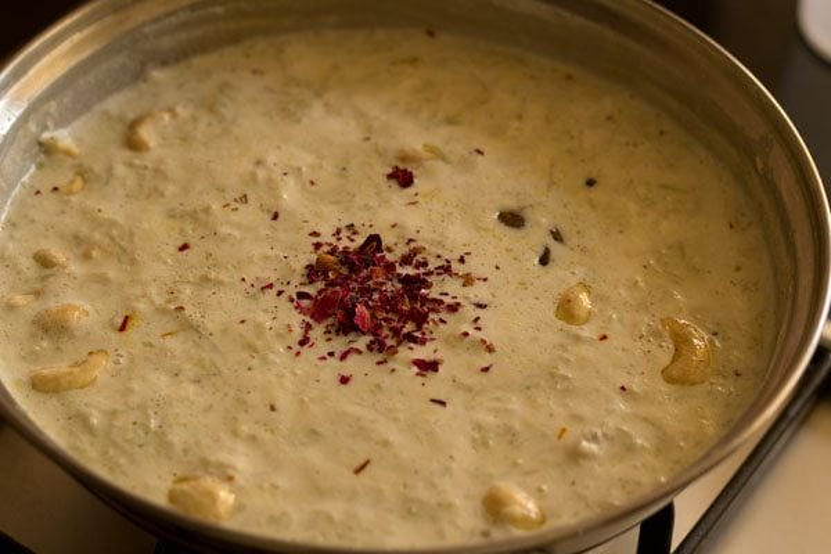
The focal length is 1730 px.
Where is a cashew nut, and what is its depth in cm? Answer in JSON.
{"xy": [69, 374], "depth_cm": 53.0}
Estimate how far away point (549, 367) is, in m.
0.535
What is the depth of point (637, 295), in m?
0.561
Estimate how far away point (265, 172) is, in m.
0.602
